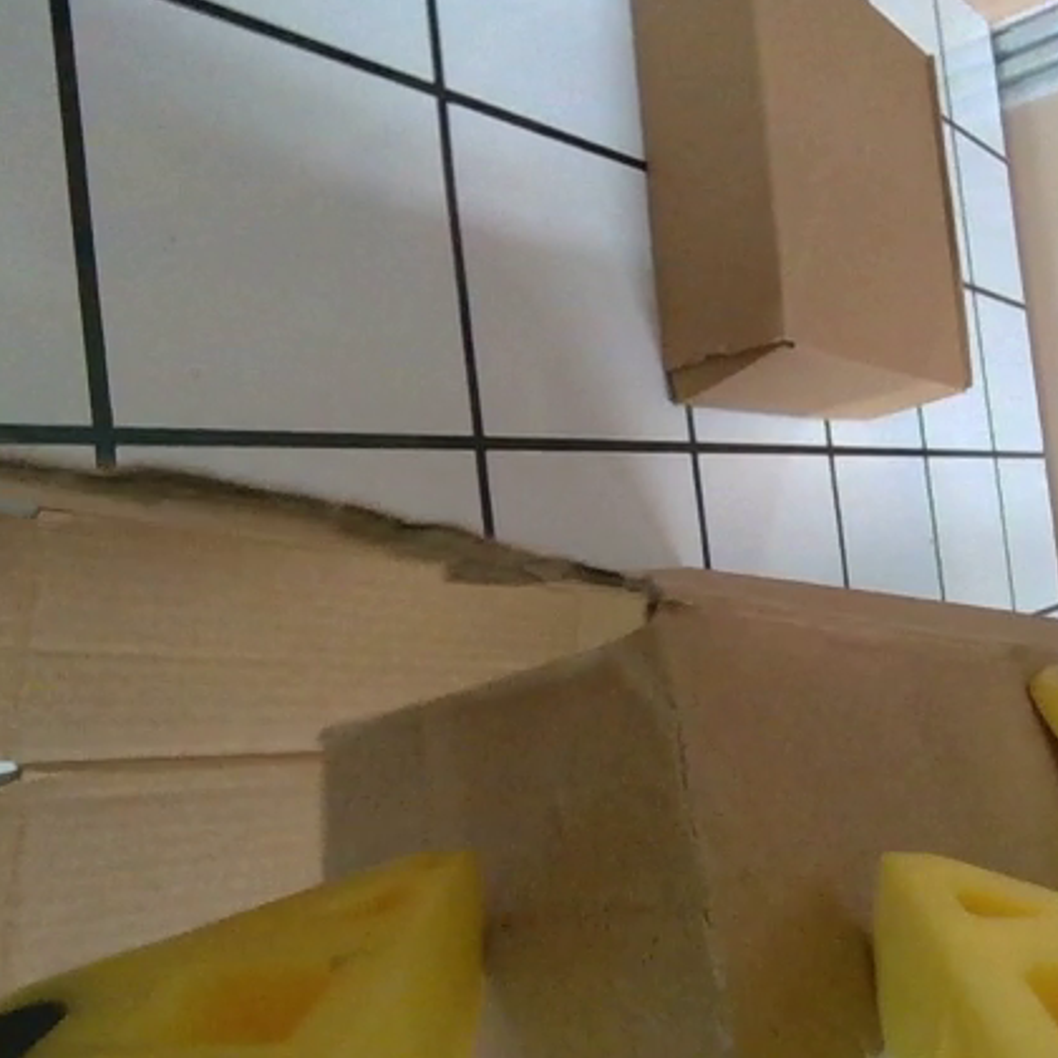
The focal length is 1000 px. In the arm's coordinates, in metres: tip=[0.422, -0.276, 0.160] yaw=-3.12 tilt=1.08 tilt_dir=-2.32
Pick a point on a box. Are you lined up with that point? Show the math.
Box: pixel (714, 782)
Where the gripper would land if lowered straight down: (672, 897)
Error right in the picture ≈ -0.004 m
Error up in the picture ≈ 0.011 m
Picture right, in the arm's axes = (cos(yaw), sin(yaw)) = (cos(-3.12), sin(-3.12)) = (-1.000, -0.022)
Picture up, in the arm's axes = (-sin(yaw), cos(yaw)) = (0.022, -1.000)
Move = error right × picture right + error up × picture up = -0.004 × (-1.000, -0.022) + 0.011 × (0.022, -1.000) = (0.004, -0.011) m
Goal = tip + move = (0.422, -0.276) + (0.004, -0.011) = (0.426, -0.287) m
Distance to move = √(0.004² + (-0.011)²) = 0.012 m
Lined up (within 0.02 m)? 0.012 < 0.02, so yes
